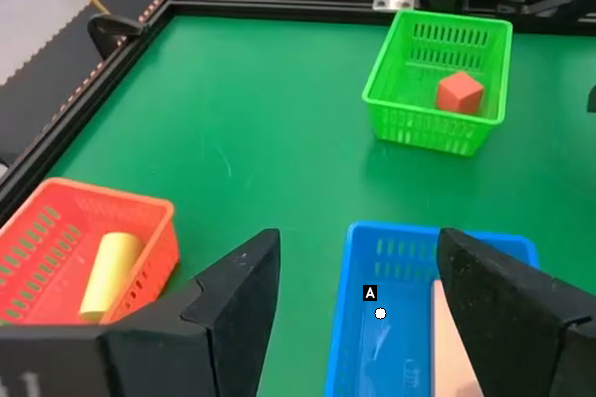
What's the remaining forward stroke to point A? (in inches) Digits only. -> 4.9
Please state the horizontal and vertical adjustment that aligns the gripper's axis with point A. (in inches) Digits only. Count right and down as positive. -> (1.1, 4.7)
